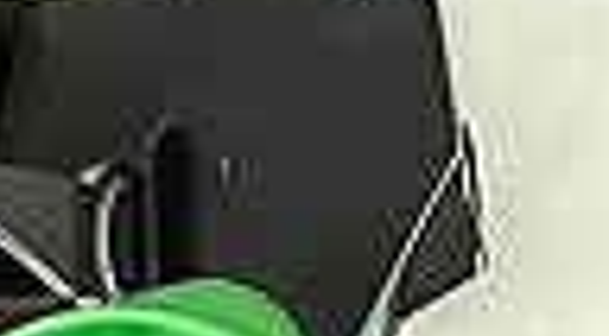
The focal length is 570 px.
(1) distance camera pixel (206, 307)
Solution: 15.0 cm.
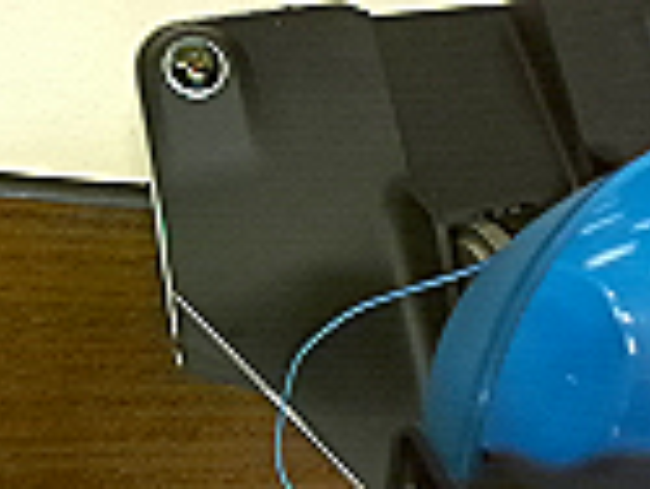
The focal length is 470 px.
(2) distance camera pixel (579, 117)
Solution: 47.2 cm.
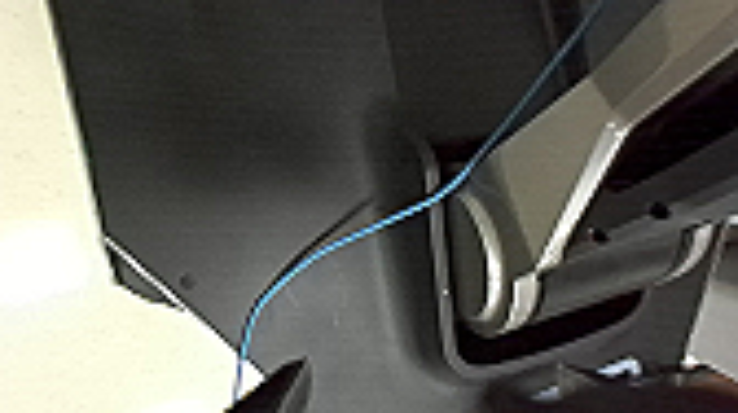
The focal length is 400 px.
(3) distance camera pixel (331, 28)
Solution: 30.1 cm.
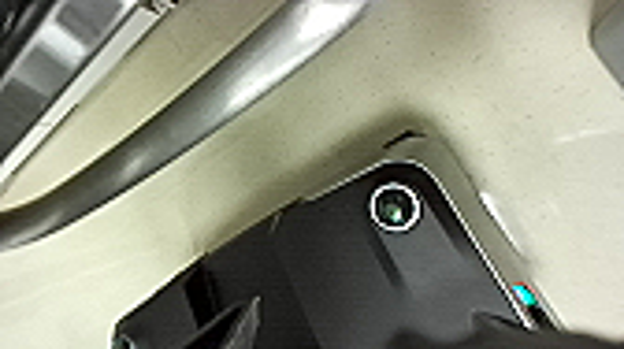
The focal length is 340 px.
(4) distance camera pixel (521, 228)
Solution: 57.6 cm.
